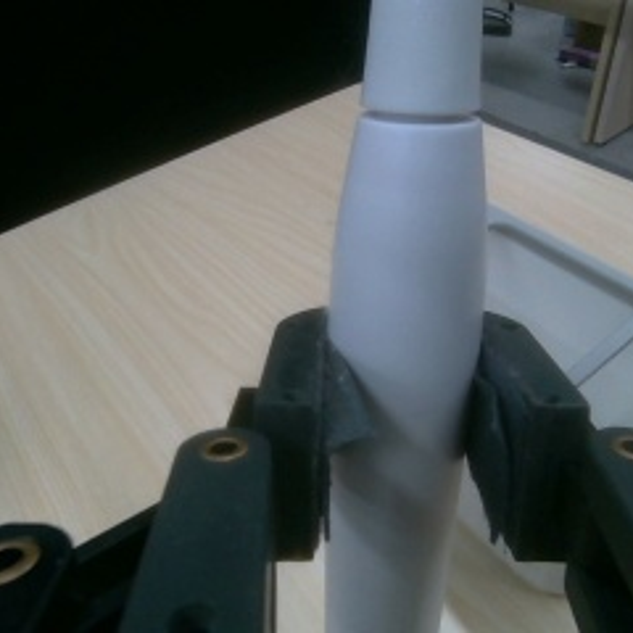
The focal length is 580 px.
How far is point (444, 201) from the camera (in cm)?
7.9
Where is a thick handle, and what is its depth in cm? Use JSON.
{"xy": [404, 265], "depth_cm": 8.1}
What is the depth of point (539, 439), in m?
0.07
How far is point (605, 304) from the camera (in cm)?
22.0
